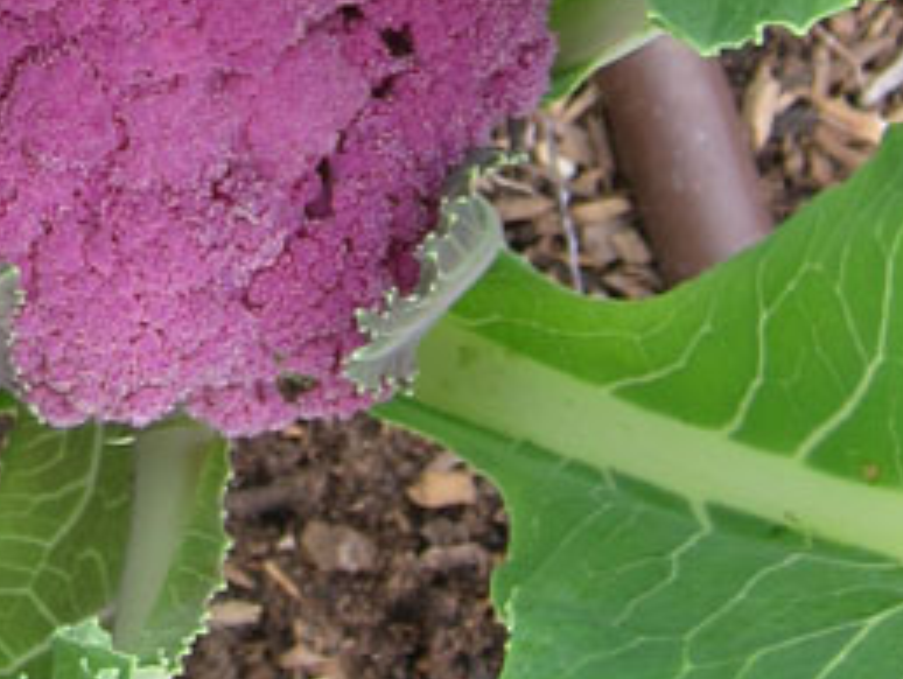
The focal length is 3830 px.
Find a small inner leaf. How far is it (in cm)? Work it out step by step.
Pixel: (432, 285)
Edge pixels: (365, 390), (484, 169)
Size in the image = √((484 − 365)² + (390 − 169)²) = 251 px
Real size ≈ 4.4 cm
Distance from the camera = focal length × real size / size in the image = 3830 × 4.4 / 251 = 67.1 cm
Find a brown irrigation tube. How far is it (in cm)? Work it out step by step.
Pixel: (684, 155)
Edge pixels: (645, 47), (719, 260)
Size in the image = √((719 − 645)² + (260 − 47)²) = 225 px
Real size ≈ 4.8 cm
Distance from the camera = focal length × real size / size in the image = 3830 × 4.8 / 225 = 81.7 cm
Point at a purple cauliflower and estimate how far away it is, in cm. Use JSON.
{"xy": [106, 8], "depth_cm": 65.7}
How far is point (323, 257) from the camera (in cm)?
67.4
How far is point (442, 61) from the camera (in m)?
0.68
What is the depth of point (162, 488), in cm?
73.1
